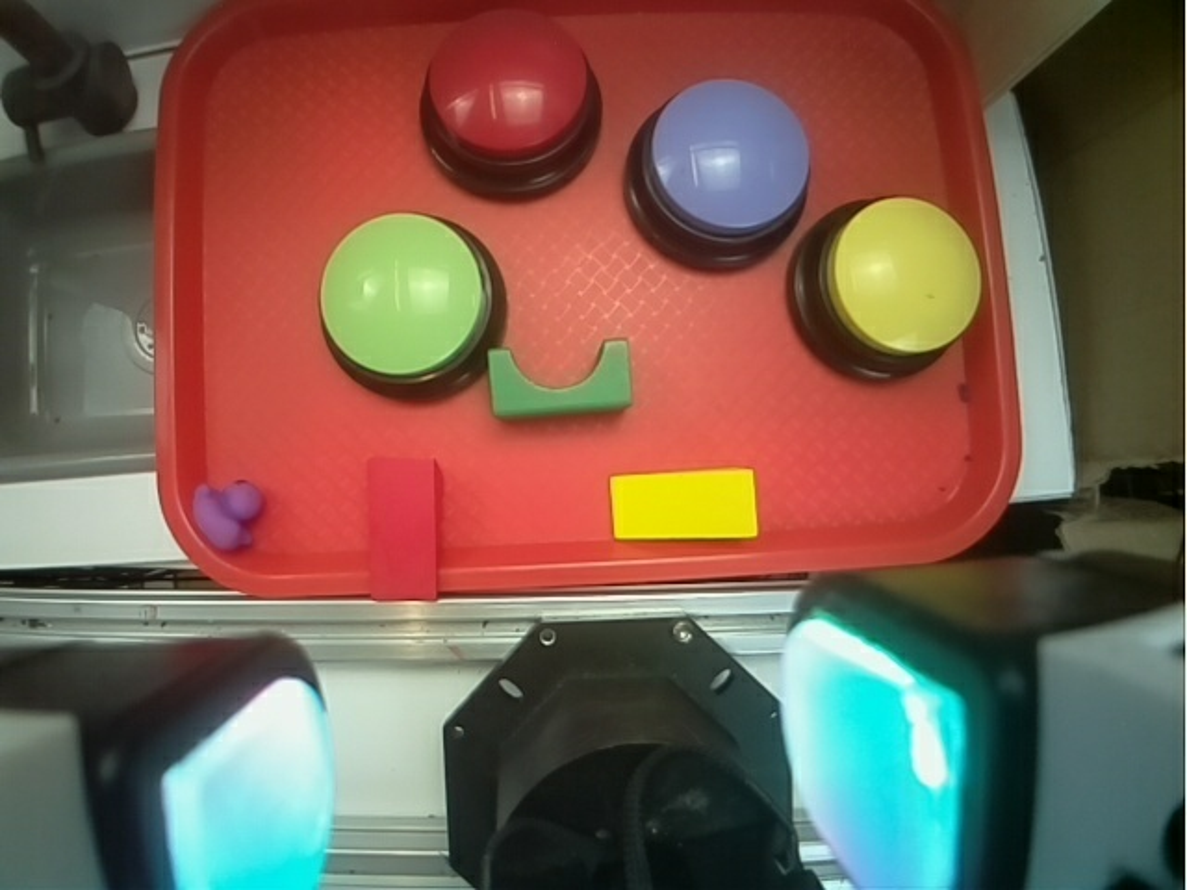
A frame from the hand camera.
(1) Am I right that the large pale green domed button is wider than 20 cm?
[A] No
[B] Yes
Solution: A
(2) Depth to the large pale green domed button, please.
[A] 25.4 cm
[B] 13.3 cm
Solution: A
